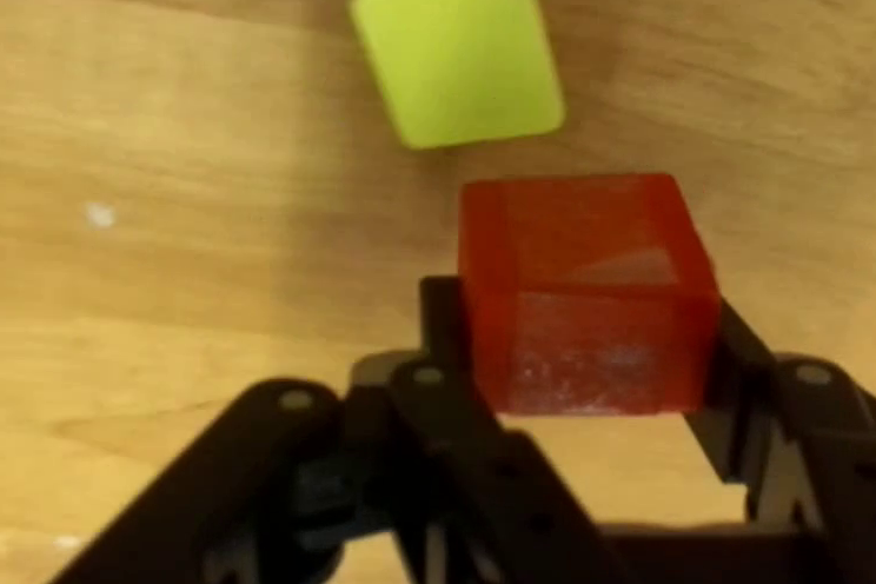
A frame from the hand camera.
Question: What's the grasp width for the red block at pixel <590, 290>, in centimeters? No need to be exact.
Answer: 4 centimeters.

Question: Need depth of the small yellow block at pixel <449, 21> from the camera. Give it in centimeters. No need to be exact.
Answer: 14 centimeters.

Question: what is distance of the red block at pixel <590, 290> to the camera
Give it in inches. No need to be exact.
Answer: 5 inches.

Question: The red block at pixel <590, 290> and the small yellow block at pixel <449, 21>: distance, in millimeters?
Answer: 49 millimeters.

